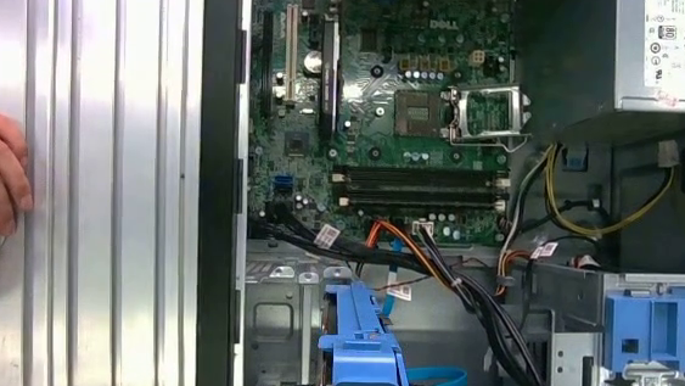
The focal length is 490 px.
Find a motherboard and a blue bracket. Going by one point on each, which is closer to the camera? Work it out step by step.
Motherboard: at (361, 63), depth ~ 43.8 cm
Blue bracket: at (669, 329), depth ~ 29.7 cm
Comparison: 29.7 < 43.8
Answer: blue bracket
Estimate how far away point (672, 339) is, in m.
0.30
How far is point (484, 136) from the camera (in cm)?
43.0
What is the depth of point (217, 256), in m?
0.28
